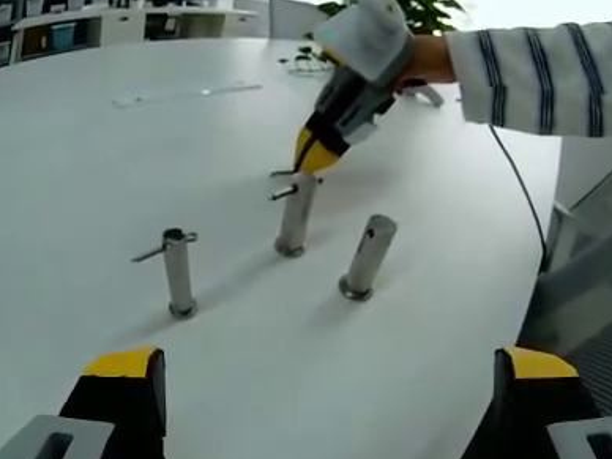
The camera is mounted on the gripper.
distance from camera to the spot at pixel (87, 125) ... 367 mm
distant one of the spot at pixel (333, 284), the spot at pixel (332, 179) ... The spot at pixel (332, 179)
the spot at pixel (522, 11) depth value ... 1564 mm
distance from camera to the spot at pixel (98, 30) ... 1994 mm
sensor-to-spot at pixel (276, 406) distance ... 166 mm
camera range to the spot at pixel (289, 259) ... 259 mm
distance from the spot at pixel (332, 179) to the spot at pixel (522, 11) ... 2354 mm
